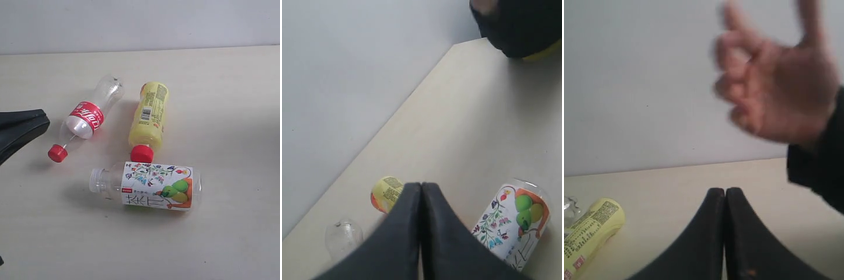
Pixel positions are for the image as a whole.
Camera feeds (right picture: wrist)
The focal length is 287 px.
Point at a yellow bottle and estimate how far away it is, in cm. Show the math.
Position in the image: (578, 236)
Endpoints: (567, 228), (591, 257)
Size in the image = sqrt((591 - 567)^2 + (257 - 228)^2) = 38 px
Physical size: about 5.5 cm
Distance from the camera = focal length * physical size / size in the image = 287 * 5.5 / 38 = 41.5 cm
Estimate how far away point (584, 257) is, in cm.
40.4
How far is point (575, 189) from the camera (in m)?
0.662
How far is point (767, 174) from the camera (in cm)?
63.8
